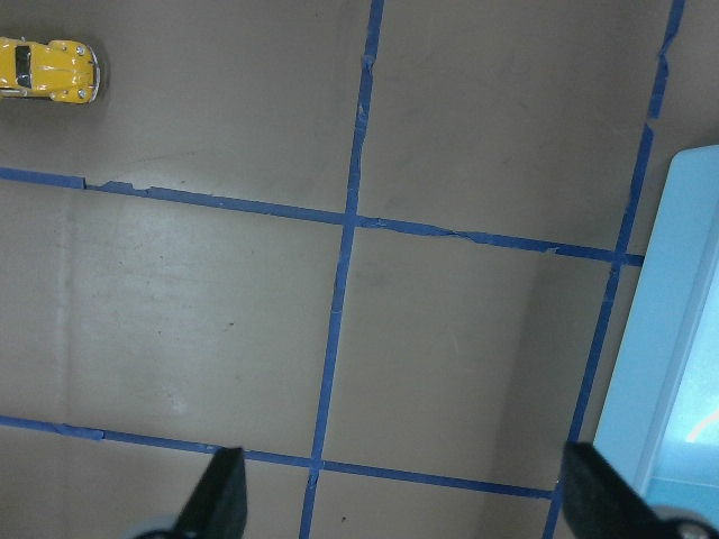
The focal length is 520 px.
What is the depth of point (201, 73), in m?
0.43
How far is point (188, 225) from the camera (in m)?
0.46
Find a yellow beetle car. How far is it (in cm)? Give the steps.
Location: (58, 70)
Edge pixels: (48, 98), (50, 42)
Size in pixels = sqrt((50 - 48)^2 + (98 - 42)^2) = 56 px
Physical size ≈ 4.3 cm
Depth = focal length * physical size / size in pixels = 520 * 4.3 / 56 = 39.9 cm
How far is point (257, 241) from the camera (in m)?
0.46
